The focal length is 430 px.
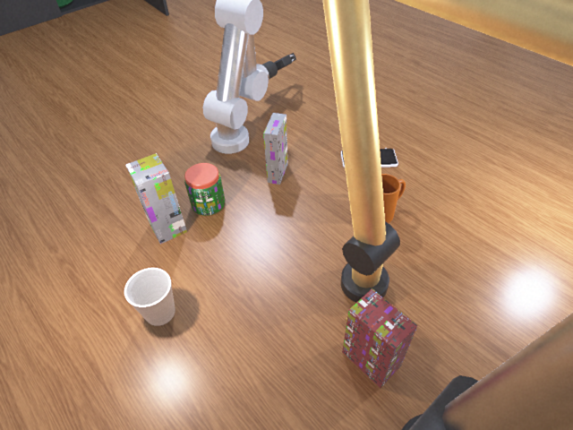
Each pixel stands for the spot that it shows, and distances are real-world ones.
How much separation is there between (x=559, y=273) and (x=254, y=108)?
3.184ft

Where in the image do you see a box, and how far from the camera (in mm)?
(276,148), 1074 mm

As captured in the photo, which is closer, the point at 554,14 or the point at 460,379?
the point at 554,14

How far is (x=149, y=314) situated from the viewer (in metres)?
0.843

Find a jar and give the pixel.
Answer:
(204,189)

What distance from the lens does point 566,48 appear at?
16.80 inches

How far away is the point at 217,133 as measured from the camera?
126.9 cm

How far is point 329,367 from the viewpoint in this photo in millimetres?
823

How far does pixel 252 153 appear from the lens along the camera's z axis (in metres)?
1.258

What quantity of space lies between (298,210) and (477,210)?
0.451 metres

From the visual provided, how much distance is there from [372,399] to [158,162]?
0.644 metres

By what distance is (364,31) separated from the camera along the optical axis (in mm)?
573

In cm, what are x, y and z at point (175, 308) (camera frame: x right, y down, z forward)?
(-23.6, 20.0, 91.9)

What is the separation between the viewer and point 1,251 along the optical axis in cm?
103.8

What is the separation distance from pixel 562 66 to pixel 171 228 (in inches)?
57.92

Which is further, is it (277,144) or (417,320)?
(277,144)

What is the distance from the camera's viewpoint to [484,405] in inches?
17.98

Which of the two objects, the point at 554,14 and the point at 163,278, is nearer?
the point at 554,14

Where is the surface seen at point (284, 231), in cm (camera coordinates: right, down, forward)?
(-0.5, 4.1, 105.5)
